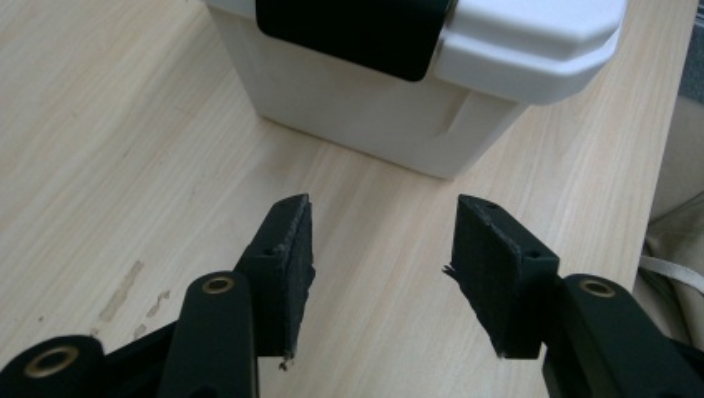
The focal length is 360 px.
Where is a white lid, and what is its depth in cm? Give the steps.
Position in the image: (523, 48)
Edge pixels: (439, 52), (613, 52)
Span in pixels = 613 - 439 = 174 px
Actual span: about 6.0 cm
Depth = focal length * actual span / span in pixels = 360 * 6.0 / 174 = 12.4 cm
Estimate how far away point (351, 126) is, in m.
0.219
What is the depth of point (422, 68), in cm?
12.8
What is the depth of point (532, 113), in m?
0.269
